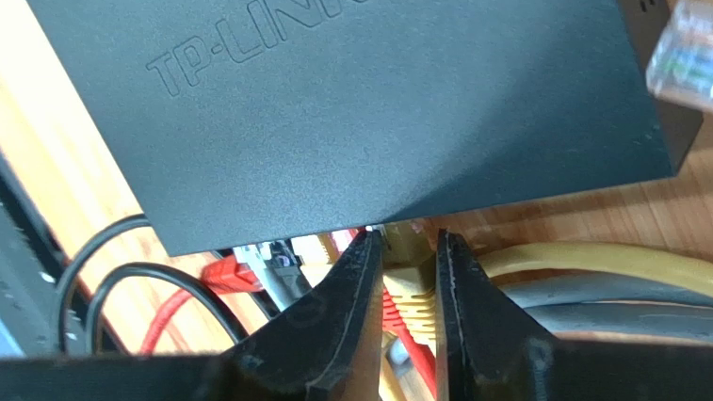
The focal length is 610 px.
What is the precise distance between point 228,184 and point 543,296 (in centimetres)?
8.4

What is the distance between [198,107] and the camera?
0.152 meters

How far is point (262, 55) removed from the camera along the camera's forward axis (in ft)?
0.425

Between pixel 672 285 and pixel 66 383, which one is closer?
pixel 66 383

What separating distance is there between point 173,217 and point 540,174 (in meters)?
0.120

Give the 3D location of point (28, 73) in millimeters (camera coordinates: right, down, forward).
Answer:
(-135, -53, 260)

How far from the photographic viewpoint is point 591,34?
87 mm

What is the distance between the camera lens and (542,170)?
0.103m

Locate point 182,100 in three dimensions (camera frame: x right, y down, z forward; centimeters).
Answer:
(-4.3, -2.5, 15.5)

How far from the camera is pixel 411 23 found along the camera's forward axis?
0.343 feet

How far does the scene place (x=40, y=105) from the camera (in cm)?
26.8

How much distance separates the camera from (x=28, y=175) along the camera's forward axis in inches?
12.28

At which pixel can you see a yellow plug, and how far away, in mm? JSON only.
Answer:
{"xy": [418, 314], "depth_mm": 145}

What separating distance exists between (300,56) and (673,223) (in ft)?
0.276

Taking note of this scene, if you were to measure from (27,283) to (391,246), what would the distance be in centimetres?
31.7

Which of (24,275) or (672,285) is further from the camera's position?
(24,275)

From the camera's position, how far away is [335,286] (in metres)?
0.105
